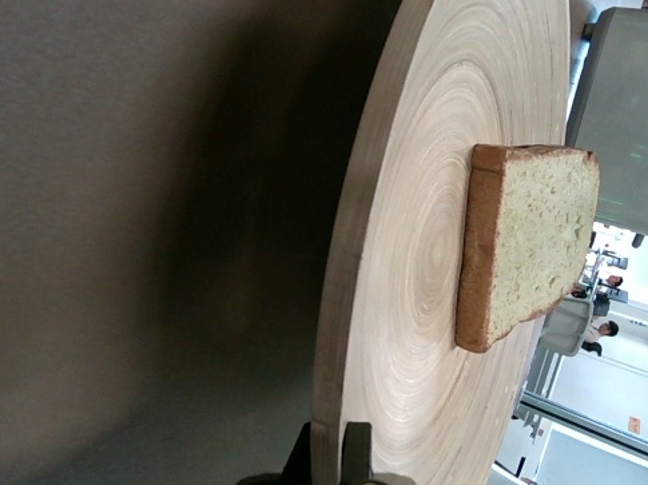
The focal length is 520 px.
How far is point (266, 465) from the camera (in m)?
0.21
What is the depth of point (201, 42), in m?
0.12
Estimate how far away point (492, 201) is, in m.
0.22
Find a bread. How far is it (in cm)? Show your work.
Pixel: (531, 194)
Edges: (520, 321), (537, 146)
Apparent size = sqrt((537 - 520)^2 + (321 - 146)^2) = 176 px
Actual size: about 8.9 cm
Depth = focal length * actual size / apparent size = 520 * 8.9 / 176 = 26.3 cm
